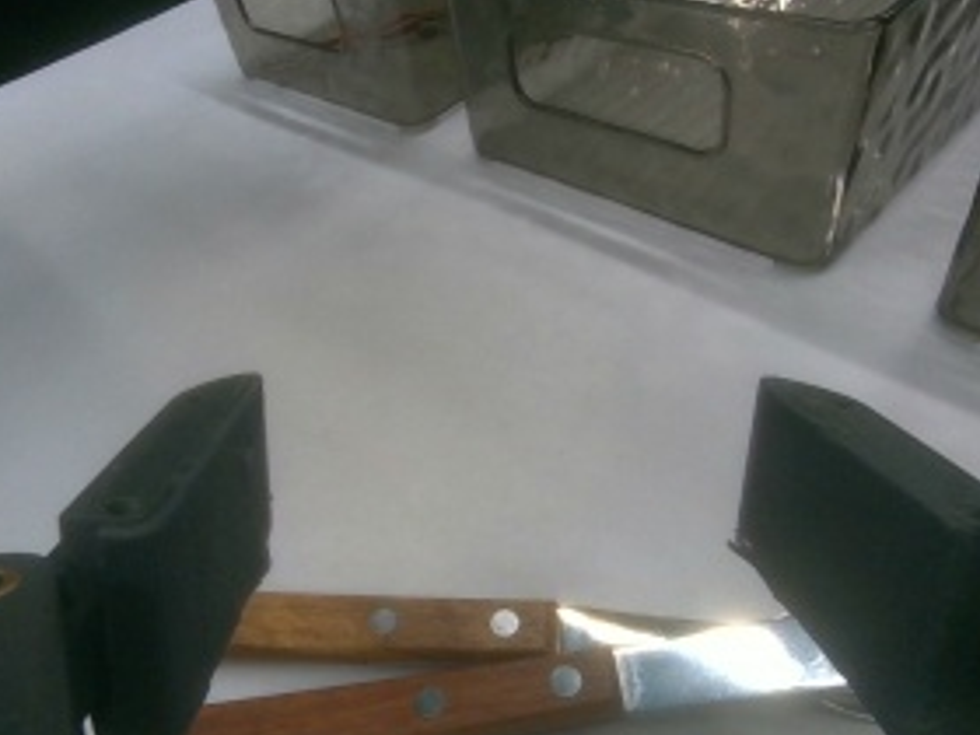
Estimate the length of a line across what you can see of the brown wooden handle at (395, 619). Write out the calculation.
Real size ≈ 1.2 cm
Edges: (394, 658), (396, 598)
Size in pixels = √((396 - 394)² + (658 - 598)²) = 60 px
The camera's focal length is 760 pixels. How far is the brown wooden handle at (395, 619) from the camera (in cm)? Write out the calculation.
Depth = focal length × real size / size in pixels = 760 × 1.2 / 60 = 15.2 cm
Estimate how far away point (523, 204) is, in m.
0.285
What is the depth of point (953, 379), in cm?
19.5
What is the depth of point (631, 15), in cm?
21.8
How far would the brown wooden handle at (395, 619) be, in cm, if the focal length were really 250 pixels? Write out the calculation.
Depth = focal length × real size / size in pixels = 250 × 1.2 / 60 = 5.0 cm
